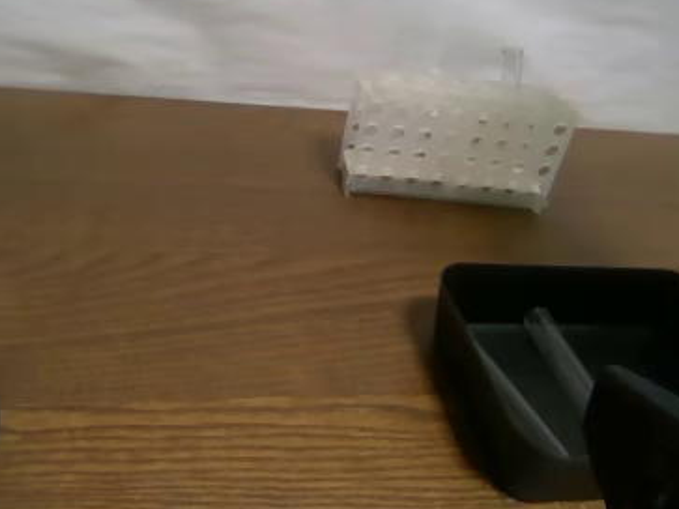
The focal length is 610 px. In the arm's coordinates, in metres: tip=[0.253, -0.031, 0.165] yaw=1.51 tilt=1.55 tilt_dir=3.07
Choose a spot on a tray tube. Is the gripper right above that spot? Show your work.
Tray tube: pixel (560, 356)
Going straight down, the gripper lands: below the image
Offset right in the image ≈ 0.176 m
Offset up in the image ≈ 0.208 m
Image right, in the arm's axes = (cos(yaw), sin(yaw)) = (cos(1.51), sin(1.51)) = (0.061, 0.998)
Image up, in the arm's axes = (-sin(yaw), cos(yaw)) = (-0.998, 0.061)
Move = offset right * image right + offset up * image up = 0.176 * (0.061, 0.998) + 0.208 * (-0.998, 0.061) = (-0.197, 0.188) m
Target = tip + move = (0.253, -0.031) + (-0.197, 0.188) = (0.056, 0.157) m
Distance to move = sqrt((-0.197)^2 + 0.188^2) = 0.272 m
Lined up (within 0.02 m)? 0.272 >= 0.02, so no
